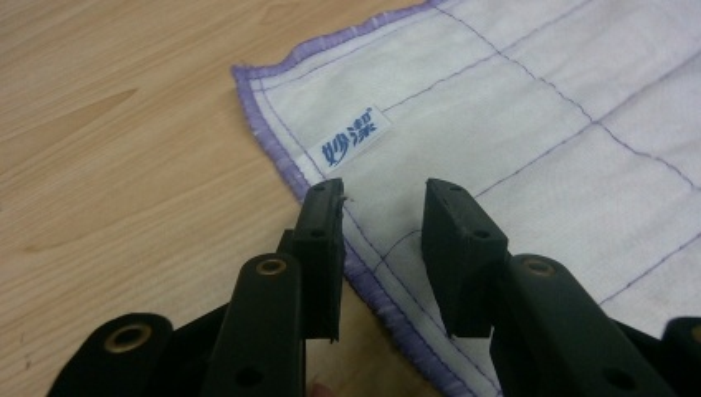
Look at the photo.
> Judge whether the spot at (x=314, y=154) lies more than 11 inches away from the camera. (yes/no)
no
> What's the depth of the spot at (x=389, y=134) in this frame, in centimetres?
approximately 13.0 centimetres
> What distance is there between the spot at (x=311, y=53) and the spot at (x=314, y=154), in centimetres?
approximately 5.2 centimetres
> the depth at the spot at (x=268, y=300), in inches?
approximately 2.4 inches
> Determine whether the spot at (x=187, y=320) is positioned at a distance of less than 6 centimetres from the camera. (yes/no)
no
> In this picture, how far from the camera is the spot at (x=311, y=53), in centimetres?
approximately 15.4 centimetres
